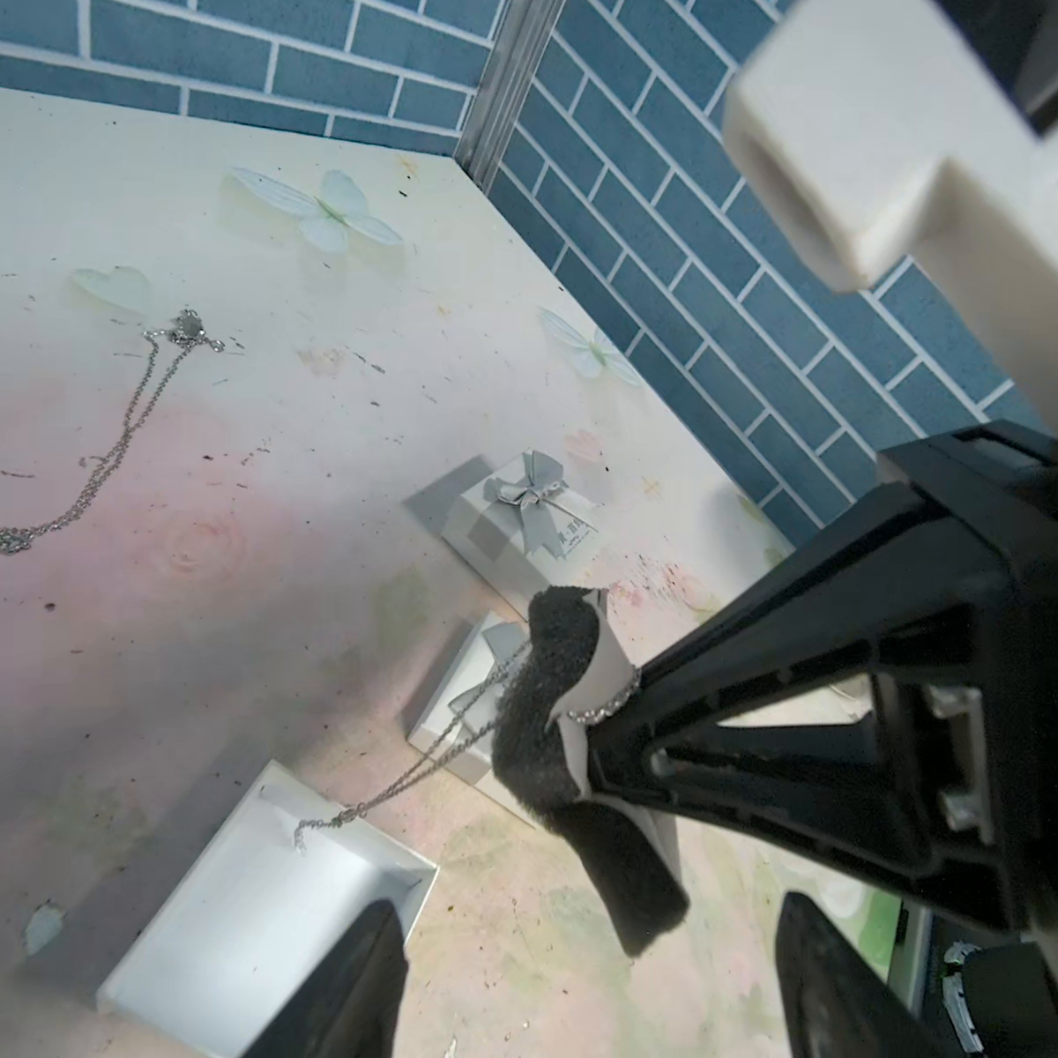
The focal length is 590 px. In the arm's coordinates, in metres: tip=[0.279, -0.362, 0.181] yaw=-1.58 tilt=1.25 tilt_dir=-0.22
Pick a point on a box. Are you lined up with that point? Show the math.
Box: at (527, 556)
Where the gripper would land if lowered straight down: (326, 1018)
Gap right in the picture ≈ 0.041 m
Gap up in the picture ≈ 0.185 m
Picture right, in the arm's axes = (cos(yaw), sin(yaw)) = (cos(-1.58), sin(-1.58)) = (-0.009, -1.000)
Picture up, in the arm's axes = (-sin(yaw), cos(yaw)) = (1.000, -0.009)
Move = gap right · picture right + gap up · picture up = 0.041 · (-0.009, -1.000) + 0.185 · (1.000, -0.009) = (0.185, -0.043) m
Goal = tip + move = (0.279, -0.362) + (0.185, -0.043) = (0.464, -0.405) m
Distance to move = √(0.185² + (-0.043)²) = 0.190 m
Lined up (within 0.02 m)? 0.190 ≥ 0.02, so no
